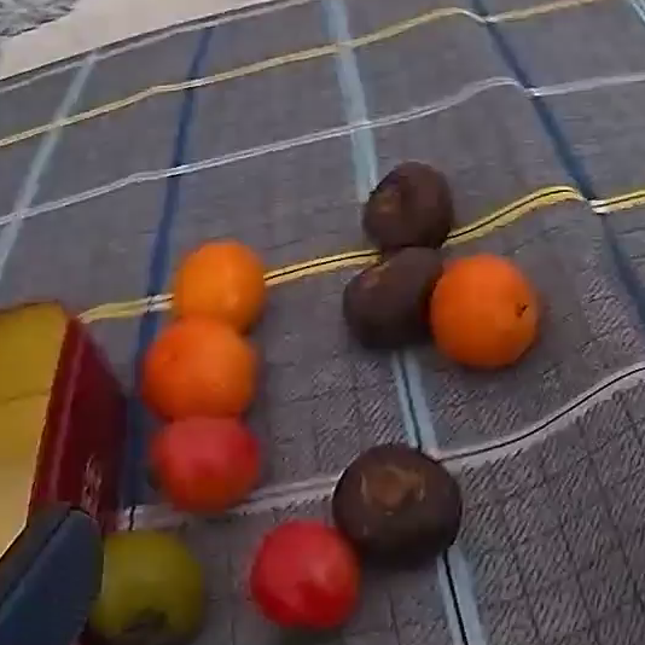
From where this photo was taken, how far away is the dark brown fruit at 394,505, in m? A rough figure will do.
0.21 metres
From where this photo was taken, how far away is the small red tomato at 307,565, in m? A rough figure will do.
0.20 metres
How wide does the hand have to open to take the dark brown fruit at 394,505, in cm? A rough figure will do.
4 centimetres
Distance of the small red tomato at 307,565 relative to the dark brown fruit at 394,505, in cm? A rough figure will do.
3 centimetres
